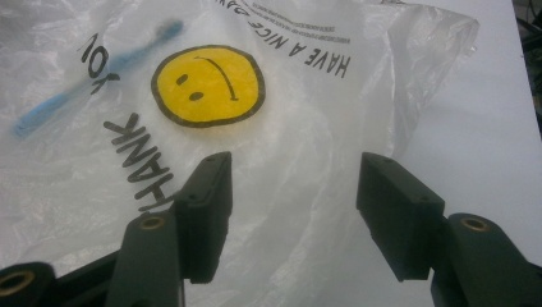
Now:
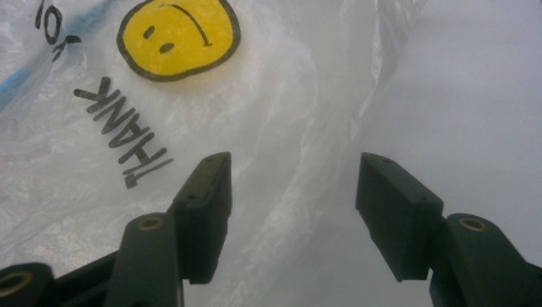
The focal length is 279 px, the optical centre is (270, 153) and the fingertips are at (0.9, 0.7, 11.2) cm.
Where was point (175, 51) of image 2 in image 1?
[204, 101]
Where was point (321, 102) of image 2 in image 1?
[334, 171]
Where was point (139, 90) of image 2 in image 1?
[165, 130]
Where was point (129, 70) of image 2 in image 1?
[158, 111]
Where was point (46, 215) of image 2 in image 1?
[57, 241]
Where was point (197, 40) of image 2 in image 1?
[225, 93]
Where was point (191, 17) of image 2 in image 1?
[222, 72]
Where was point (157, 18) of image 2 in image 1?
[191, 68]
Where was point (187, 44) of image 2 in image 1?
[215, 95]
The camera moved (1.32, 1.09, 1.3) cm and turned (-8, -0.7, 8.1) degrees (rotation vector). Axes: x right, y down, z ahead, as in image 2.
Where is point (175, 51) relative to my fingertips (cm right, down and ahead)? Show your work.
Match in image 1: (204, 101)
Lens distortion: small
Without the rotation = (204, 101) rotated by (8, 0.7, -8.1) degrees = (196, 70)
Shift in x = 196 - 175 = 21 px
Pixels from centre = 196 - 270 = -74 px
Depth = (focal length * move right - pixels from centre * move ahead) / shift = (279 * 1.32 - (-74) * 1.3) / 21 = (368.28 - (-96.2)) / 21 = 464.48 / 21 = 22.1 cm
Right of the camera = (x - centre x) * depth / focal length = (175 - 270) * 22.1 / 279 = -7.5 cm
Down from the camera = (y - centre y) * depth / focal length = (51 - 153) * 22.1 / 279 = -8.1 cm
From the fingertips = (right, down, depth) - fingertips = (-7.5, -8.1, 22.1) - (0.9, 0.7, 11.2) = (-8.4, -8.8, 10.9) cm
Between the fingers? no
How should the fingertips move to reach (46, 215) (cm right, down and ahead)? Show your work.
Match in image 1: (57, 241)
Lens distortion: small
Without the rotation = (57, 241) rotated by (8, 0.7, -8.1) degrees = (82, 226)
Shift in x = 82 - 46 = 36 px
Pixels from centre = 82 - 270 = -188 px
Depth = (focal length * move right - pixels from centre * move ahead) / shift = (279 * 1.32 - (-188) * 1.3) / 36 = (368.28 - (-244.4)) / 36 = 612.68 / 36 = 17.0 cm
Right of the camera ~ -13.8 cm
Down from the camera ~ 3.8 cm
From the fingertips = (right, down, depth) - fingertips = (-13.8, 3.8, 17.0) - (0.9, 0.7, 11.2) = (-14.7, 3.1, 5.8) cm
Between the fingers? no
